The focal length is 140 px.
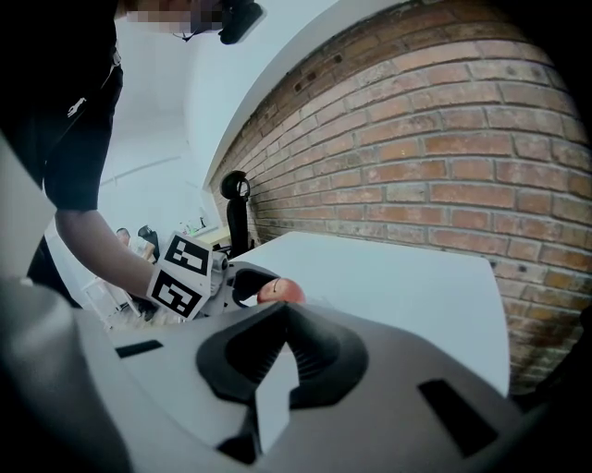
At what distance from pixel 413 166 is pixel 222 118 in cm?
94.4

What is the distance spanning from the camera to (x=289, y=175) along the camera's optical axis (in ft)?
2.011

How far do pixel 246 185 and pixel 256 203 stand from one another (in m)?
0.168

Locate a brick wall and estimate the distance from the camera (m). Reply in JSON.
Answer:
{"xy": [415, 185], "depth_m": 0.276}

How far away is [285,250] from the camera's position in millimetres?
547

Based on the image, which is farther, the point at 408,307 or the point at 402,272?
the point at 402,272

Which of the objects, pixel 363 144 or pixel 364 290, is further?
pixel 363 144

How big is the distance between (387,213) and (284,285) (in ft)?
1.175

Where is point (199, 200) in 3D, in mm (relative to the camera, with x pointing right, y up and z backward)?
(-1543, 582, -1997)

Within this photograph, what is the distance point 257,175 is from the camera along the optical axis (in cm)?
81.4

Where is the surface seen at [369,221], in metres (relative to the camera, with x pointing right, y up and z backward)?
(0.244, 0.046, -0.417)

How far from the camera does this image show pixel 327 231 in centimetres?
56.8

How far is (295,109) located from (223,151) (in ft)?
2.529

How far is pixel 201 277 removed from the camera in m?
0.133

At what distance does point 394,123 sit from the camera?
248 mm

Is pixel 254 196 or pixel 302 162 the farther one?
pixel 254 196

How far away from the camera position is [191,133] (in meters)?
1.396

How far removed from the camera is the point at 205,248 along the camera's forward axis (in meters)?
0.176
